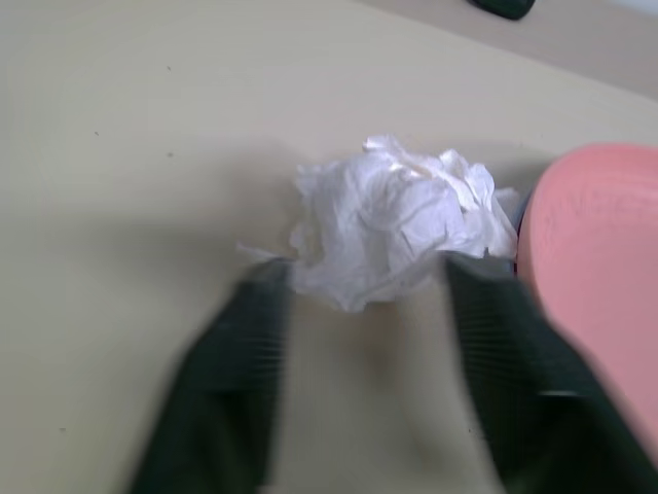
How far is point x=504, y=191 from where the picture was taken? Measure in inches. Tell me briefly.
The range from the camera to point x=504, y=191 is 6.5 inches.

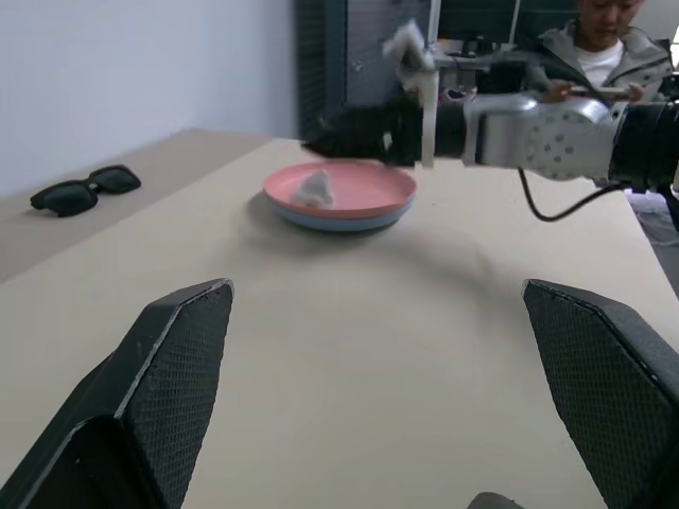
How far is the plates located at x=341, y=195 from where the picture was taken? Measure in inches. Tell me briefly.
The range from the camera to the plates located at x=341, y=195 is 21.7 inches.

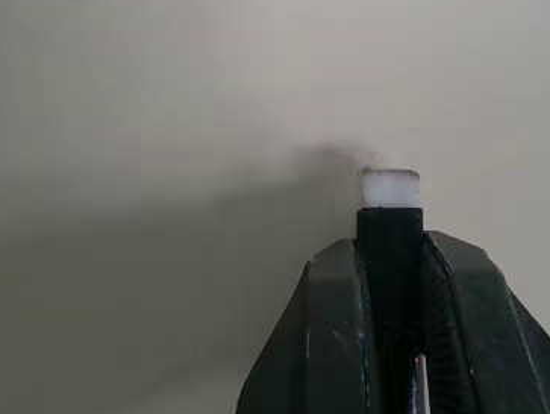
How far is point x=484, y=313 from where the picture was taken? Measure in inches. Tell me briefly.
The range from the camera to point x=484, y=313 is 2.7 inches.

